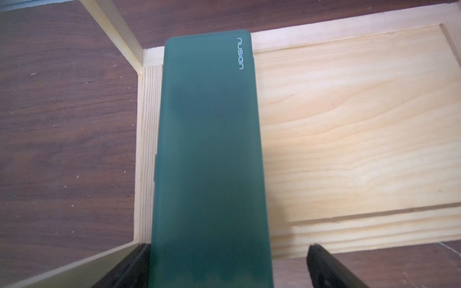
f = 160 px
<question>Sideways distance, fingertips to the teal case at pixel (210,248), in m?</question>
<answer>To be in line with the teal case, the fingertips should slide 0.011 m left.</answer>
<question>the depth at the teal case, in m?</question>
<answer>The distance from the camera to the teal case is 0.089 m.</answer>
